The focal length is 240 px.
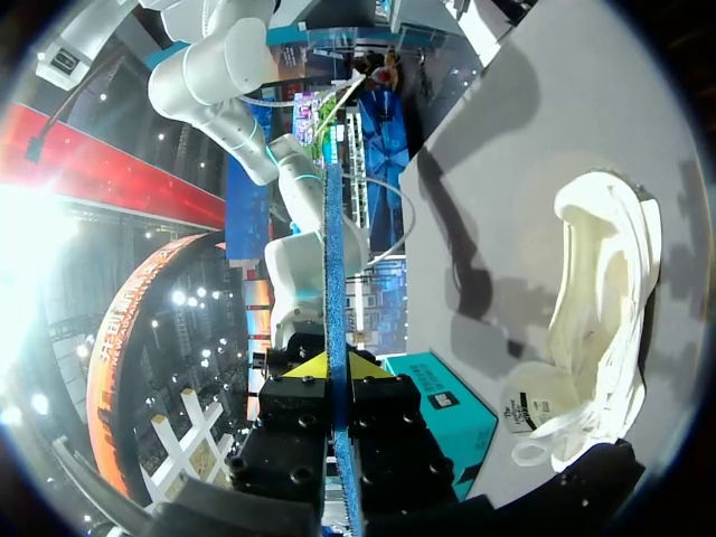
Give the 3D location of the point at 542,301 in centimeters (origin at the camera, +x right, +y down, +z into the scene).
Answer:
(25.6, 4.5, 23.7)

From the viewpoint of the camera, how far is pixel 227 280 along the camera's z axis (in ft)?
20.300

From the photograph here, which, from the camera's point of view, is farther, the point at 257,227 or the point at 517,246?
the point at 257,227

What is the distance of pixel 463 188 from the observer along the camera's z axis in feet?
1.415

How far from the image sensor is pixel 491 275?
1.196ft

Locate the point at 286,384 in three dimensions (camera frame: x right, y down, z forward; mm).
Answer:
(-24, 45, 81)

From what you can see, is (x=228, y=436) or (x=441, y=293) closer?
(x=441, y=293)

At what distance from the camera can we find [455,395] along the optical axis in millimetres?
402

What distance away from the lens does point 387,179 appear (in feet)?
7.431

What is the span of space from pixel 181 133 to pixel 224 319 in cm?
527.7

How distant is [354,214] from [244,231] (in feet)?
3.612

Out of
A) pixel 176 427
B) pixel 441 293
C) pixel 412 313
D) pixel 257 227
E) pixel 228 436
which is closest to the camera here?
pixel 441 293

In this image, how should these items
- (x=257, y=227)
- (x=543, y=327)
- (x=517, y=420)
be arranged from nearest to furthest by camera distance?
(x=517, y=420) < (x=543, y=327) < (x=257, y=227)

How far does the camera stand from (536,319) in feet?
0.807

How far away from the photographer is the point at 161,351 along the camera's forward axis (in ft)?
11.967

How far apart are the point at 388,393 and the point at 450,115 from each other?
1.846 ft

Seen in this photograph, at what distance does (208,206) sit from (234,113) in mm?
5781

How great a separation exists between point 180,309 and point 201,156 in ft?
13.002

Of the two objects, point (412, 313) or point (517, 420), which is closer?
point (517, 420)

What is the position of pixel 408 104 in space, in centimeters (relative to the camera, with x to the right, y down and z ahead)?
(73.8, -204.0, 238.7)

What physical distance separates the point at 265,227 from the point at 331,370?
227.4 cm

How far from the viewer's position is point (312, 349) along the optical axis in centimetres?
22.8

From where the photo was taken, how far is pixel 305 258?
36.4cm
